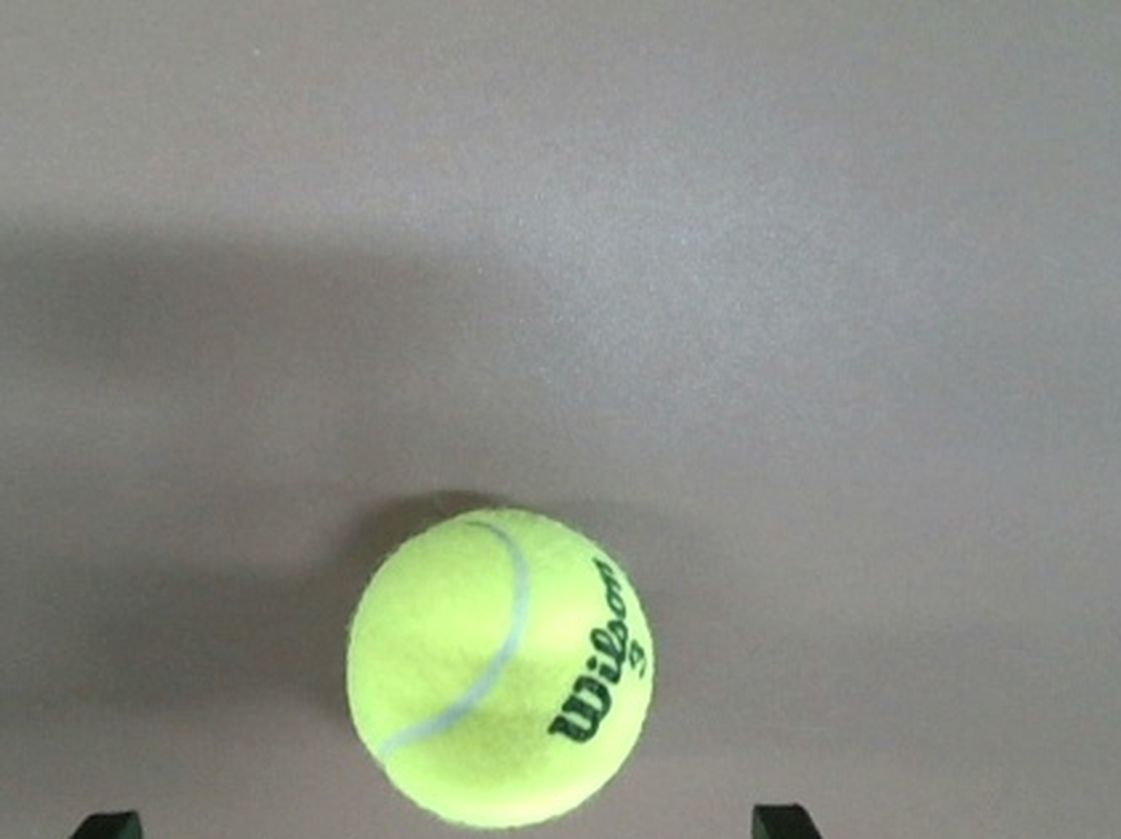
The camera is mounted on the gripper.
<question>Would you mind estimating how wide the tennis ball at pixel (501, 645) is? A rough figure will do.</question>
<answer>Looks like 7 centimetres.</answer>
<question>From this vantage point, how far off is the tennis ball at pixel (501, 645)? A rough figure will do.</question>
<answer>That's 21 centimetres.</answer>
